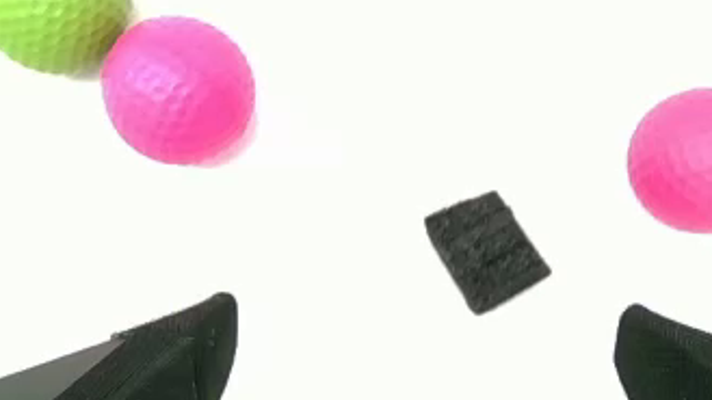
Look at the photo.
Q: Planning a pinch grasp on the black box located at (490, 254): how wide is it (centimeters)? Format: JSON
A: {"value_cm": 2.5}
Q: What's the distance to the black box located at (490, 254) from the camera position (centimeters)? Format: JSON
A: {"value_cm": 26.6}
